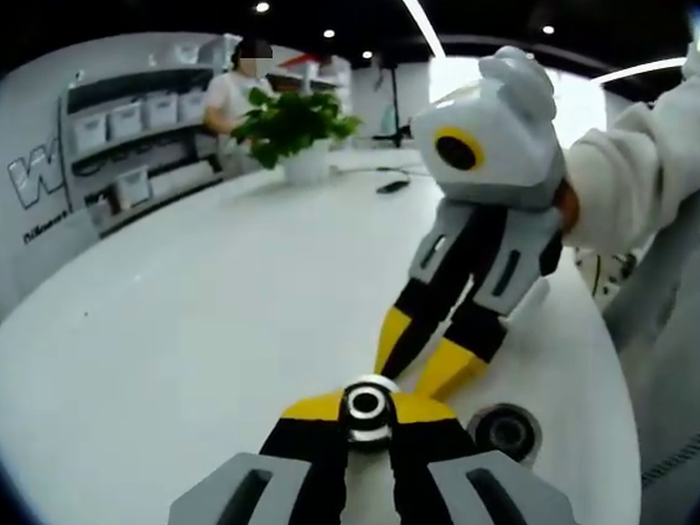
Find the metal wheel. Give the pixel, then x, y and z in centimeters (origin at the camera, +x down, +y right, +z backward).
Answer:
[366,410], at (7.7, 0.8, -12.2)

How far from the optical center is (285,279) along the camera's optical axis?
272mm

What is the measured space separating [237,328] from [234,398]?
0.237 feet

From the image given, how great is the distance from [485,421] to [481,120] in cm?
14.0

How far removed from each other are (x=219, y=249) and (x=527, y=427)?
41.1 cm

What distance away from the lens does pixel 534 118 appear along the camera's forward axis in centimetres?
8.8

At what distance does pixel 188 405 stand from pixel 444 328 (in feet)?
0.637

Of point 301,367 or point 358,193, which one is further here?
point 358,193

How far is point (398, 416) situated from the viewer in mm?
82

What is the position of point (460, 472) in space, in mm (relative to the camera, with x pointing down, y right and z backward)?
(51, 26, -45)

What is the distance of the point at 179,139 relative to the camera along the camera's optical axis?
2055 mm

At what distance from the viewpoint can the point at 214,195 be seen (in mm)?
836

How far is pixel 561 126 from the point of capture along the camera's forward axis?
3.265m

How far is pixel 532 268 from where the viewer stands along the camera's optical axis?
104mm

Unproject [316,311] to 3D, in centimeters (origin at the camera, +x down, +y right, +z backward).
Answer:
(4.1, -2.9, -22.0)

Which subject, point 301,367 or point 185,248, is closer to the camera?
point 301,367

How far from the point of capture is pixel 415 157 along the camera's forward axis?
3.781 feet

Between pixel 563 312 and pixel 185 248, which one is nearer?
pixel 563 312
